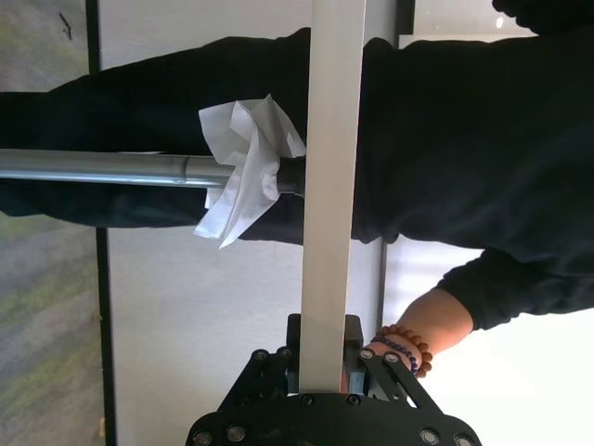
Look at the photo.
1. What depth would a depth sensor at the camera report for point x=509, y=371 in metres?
approx. 1.169 m
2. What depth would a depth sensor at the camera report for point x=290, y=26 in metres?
approx. 1.126 m
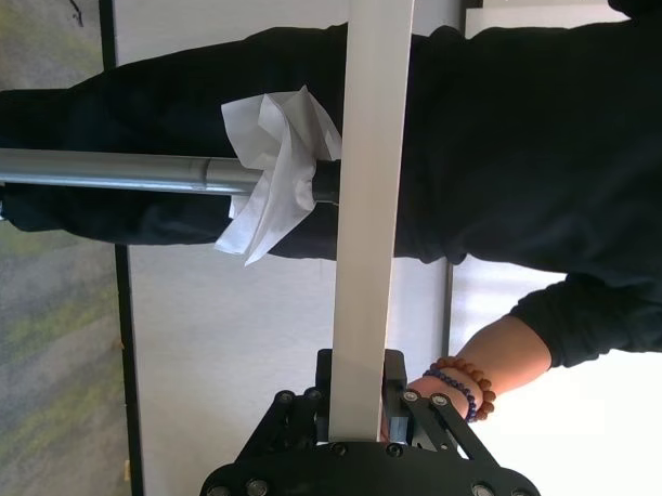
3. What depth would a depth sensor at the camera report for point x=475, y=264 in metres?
approx. 1.153 m
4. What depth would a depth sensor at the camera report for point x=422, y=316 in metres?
approx. 1.215 m
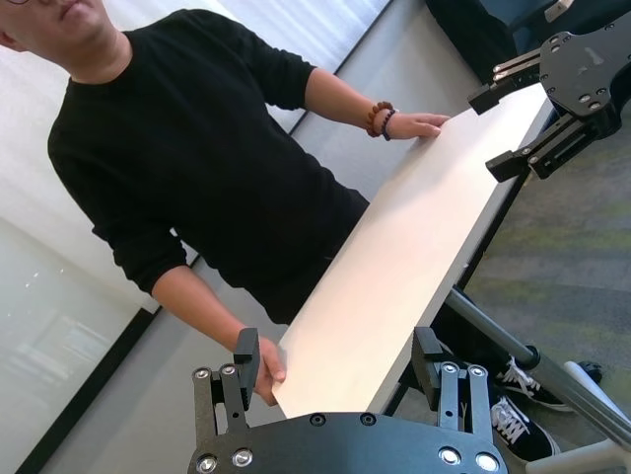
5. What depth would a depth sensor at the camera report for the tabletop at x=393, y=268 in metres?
approx. 0.555 m
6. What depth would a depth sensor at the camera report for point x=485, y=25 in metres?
approx. 1.475 m
